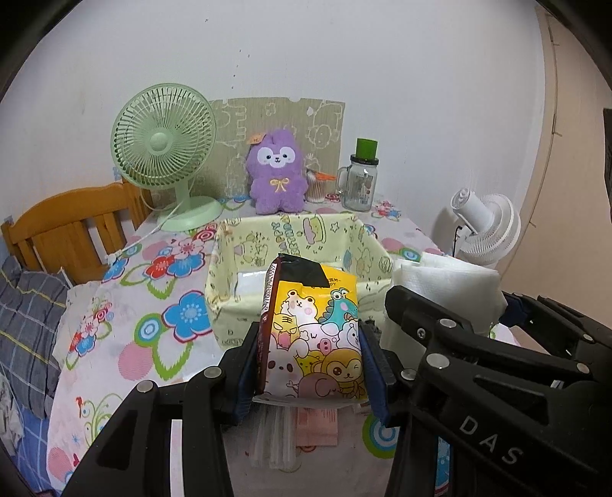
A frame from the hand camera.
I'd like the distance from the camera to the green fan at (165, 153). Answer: ~32.9cm
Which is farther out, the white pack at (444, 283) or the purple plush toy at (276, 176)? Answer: The purple plush toy
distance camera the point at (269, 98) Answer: ~48.6cm
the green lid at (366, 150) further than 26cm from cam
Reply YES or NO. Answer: YES
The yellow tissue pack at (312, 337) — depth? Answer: ~9.9cm
